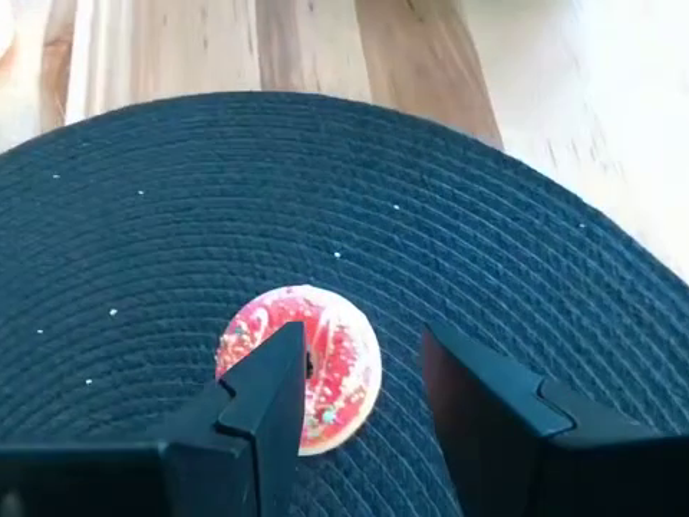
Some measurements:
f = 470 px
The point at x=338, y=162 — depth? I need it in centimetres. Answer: Close to 16.3 cm.
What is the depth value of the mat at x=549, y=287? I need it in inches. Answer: Maybe 5.5 in.
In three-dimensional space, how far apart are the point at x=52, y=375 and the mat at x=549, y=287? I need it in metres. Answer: About 0.159 m apart.
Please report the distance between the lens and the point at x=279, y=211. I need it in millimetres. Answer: It's 158 mm away.
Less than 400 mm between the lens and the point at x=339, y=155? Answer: yes
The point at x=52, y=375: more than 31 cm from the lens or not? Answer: no
